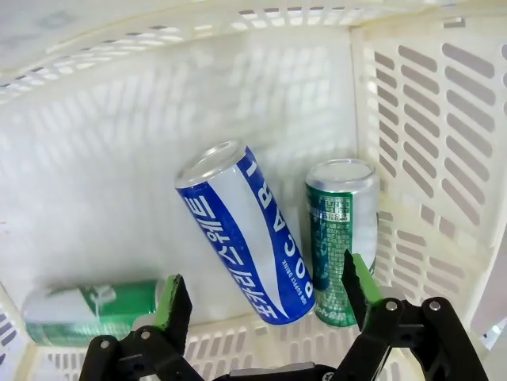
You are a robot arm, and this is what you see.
A gripper closing on the blue drink can located at (242, 230) needs an opening of about 0.047 m.
The scene depth at the blue drink can located at (242, 230) is 0.164 m.
The green can located at (343, 230) has a depth from the camera of 0.183 m.
